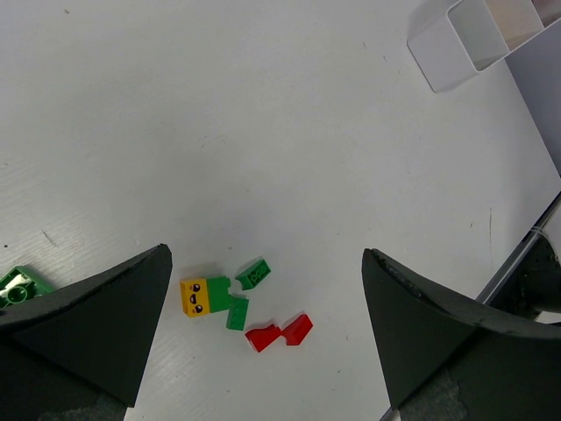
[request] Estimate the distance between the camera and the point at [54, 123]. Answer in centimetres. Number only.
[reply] 30.0
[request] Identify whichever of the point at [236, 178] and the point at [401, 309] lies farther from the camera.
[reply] point at [236, 178]
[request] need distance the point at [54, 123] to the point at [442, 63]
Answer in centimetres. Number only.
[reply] 47.9
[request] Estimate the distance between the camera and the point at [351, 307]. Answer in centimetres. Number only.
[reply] 41.2
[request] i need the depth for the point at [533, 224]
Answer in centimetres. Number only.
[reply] 58.6
